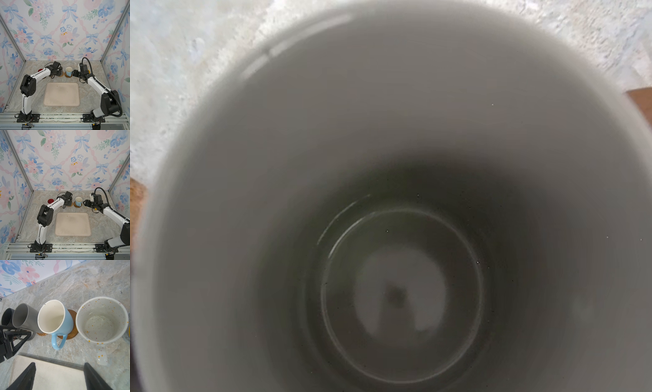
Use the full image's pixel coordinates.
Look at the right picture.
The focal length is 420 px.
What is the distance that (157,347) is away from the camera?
0.057 metres

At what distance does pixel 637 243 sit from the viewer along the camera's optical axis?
0.214 ft

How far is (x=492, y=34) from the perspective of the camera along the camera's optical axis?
0.221 feet

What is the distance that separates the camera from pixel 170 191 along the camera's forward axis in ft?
0.204

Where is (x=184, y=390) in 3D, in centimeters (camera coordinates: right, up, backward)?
(-2.9, -2.6, -5.9)

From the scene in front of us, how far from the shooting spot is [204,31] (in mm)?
201

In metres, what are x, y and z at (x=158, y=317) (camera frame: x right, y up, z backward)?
(-0.032, -0.016, -0.059)

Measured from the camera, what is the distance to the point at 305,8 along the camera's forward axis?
203 mm

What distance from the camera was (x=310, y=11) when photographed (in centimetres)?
20.3

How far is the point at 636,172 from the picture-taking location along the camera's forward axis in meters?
0.063

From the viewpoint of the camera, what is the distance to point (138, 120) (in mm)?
193
